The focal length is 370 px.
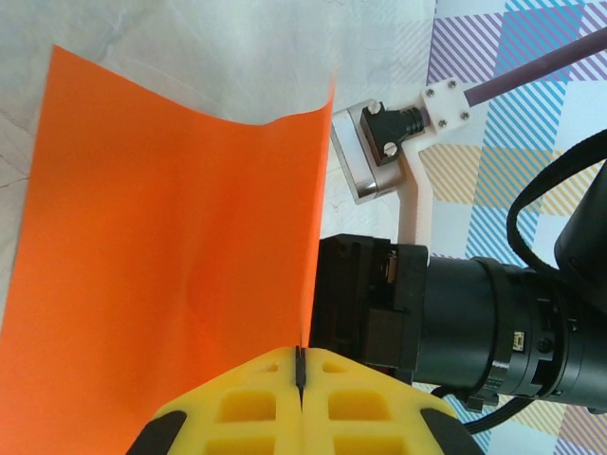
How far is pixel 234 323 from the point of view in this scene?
6.25 inches

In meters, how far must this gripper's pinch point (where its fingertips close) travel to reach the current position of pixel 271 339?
0.057

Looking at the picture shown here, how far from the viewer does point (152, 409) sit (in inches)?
6.43

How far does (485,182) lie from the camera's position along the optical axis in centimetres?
53.7

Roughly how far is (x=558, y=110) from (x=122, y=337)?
55.5 cm

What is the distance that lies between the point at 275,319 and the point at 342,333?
0.027 meters

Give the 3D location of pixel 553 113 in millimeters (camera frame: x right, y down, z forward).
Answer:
(331, -150, 477)

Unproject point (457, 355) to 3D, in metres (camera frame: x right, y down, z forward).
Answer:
(0.062, 0.050, 0.144)

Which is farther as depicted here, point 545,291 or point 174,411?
point 545,291

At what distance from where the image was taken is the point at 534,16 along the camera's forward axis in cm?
46.5

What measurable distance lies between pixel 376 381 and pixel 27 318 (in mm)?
116

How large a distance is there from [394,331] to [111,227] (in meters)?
0.111

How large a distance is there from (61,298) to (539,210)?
0.566 meters

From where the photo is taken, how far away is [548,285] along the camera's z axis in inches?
5.96

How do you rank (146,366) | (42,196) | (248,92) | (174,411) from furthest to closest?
1. (248,92)
2. (146,366)
3. (42,196)
4. (174,411)

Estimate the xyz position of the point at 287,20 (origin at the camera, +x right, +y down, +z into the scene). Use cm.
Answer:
(-0.6, -12.1, 21.5)

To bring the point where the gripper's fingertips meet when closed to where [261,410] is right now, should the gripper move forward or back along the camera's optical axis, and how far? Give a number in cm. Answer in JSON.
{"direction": "back", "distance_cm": 2.0}

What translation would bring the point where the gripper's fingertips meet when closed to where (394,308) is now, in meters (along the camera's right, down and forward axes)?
(0.032, -0.008, 0.035)

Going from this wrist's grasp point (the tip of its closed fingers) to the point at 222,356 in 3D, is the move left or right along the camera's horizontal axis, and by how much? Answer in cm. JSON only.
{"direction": "left", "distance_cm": 3.3}

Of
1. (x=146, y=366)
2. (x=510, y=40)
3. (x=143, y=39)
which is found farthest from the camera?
(x=510, y=40)

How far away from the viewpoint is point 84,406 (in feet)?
0.465

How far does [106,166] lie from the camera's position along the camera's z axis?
0.136 metres

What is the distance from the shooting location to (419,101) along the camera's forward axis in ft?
0.529

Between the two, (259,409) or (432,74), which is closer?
(259,409)

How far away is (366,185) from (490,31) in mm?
470

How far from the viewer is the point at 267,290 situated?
153 mm

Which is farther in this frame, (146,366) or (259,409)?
(146,366)
